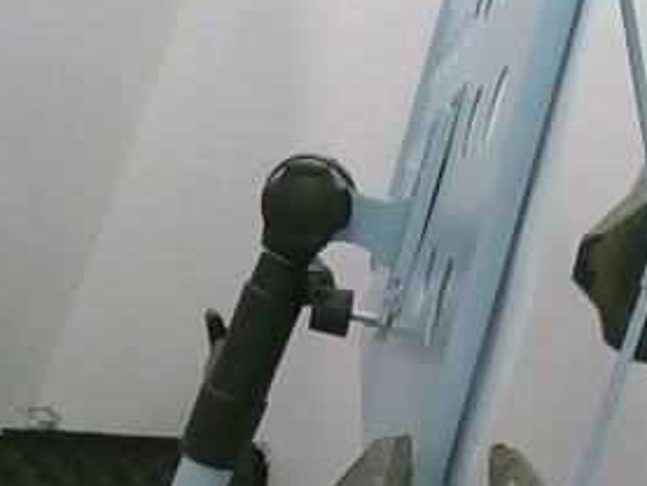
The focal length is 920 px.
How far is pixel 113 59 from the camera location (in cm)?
93.2

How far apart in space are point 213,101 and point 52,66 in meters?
0.17

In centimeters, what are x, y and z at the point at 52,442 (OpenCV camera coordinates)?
(-22.4, 16.8, 78.7)

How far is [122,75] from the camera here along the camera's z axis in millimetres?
952

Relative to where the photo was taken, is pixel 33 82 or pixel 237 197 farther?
pixel 237 197

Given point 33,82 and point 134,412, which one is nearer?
point 33,82

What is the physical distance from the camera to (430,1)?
88.7cm

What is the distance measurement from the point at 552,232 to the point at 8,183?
49.0cm

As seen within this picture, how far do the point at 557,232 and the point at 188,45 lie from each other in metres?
0.42

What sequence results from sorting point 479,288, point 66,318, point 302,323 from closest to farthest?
point 479,288 < point 302,323 < point 66,318

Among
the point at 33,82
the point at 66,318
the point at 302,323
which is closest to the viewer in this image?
the point at 33,82

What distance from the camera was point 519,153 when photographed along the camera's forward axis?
0.13m

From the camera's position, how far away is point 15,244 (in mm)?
910

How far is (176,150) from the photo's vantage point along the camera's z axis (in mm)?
987

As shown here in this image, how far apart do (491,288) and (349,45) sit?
0.81 meters

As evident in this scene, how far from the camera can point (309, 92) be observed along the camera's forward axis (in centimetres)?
93.3

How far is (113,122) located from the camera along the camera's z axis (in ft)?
3.18

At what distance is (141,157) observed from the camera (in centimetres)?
100.2

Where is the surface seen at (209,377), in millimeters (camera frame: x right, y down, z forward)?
(-40, 49, 335)

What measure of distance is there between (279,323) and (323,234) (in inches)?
1.54

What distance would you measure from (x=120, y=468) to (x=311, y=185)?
0.60 meters

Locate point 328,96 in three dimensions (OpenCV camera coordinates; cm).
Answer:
(0.8, -14.1, 92.6)
